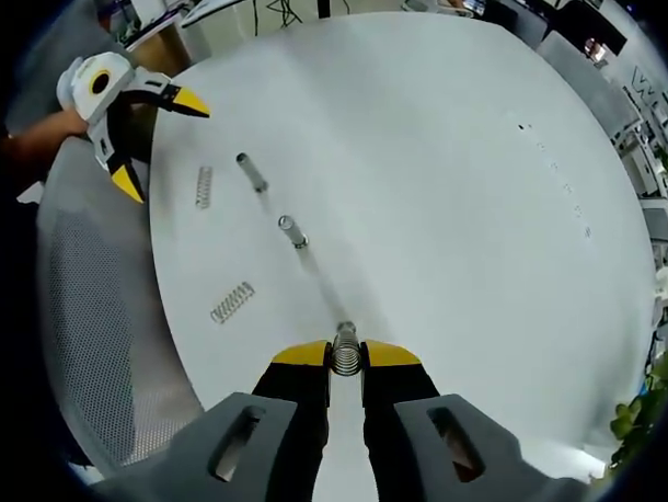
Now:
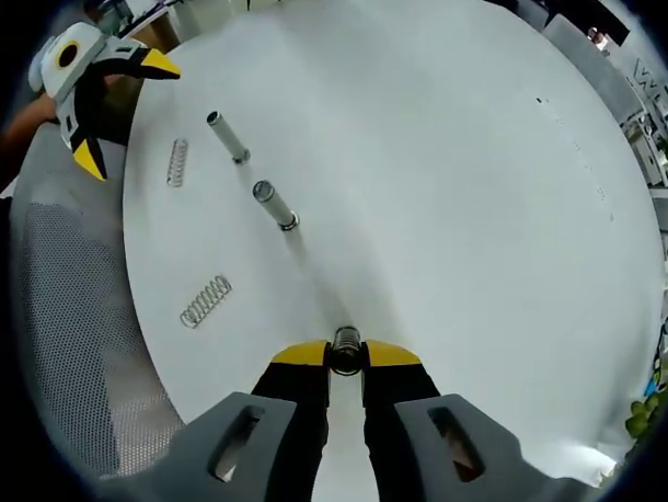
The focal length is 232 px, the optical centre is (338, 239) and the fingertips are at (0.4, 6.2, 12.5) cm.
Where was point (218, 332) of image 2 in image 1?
[242, 326]
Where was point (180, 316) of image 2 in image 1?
[210, 313]
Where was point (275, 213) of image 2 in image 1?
[291, 235]
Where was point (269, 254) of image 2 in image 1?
[286, 268]
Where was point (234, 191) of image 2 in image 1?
[256, 215]
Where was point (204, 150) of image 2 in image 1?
[226, 176]
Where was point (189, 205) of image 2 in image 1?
[215, 225]
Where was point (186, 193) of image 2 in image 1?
[212, 213]
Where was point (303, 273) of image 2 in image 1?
[313, 283]
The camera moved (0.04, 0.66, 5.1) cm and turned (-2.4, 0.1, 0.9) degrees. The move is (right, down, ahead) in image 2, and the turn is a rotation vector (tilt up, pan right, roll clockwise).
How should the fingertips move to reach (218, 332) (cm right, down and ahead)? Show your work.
Same point in image 1: (242, 326)
Lens distortion: too large to triangulate
Depth ≈ 14.9 cm
Right of the camera ≈ -9.1 cm
Down from the camera ≈ 7.0 cm
From the fingertips = (right, down, depth) - fingertips = (-9.1, 7.0, 14.9) - (0.4, 6.2, 12.5) = (-9.5, 0.8, 2.4) cm
Between the fingers? no
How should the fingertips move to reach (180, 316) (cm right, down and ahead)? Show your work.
Same point in image 1: (210, 313)
Lens distortion: too large to triangulate
Depth ≈ 15.2 cm
Right of the camera ≈ -13.2 cm
Down from the camera ≈ 6.3 cm
From the fingertips = (right, down, depth) - fingertips = (-13.2, 6.3, 15.2) - (0.4, 6.2, 12.5) = (-13.6, 0.1, 2.7) cm
Between the fingers? no
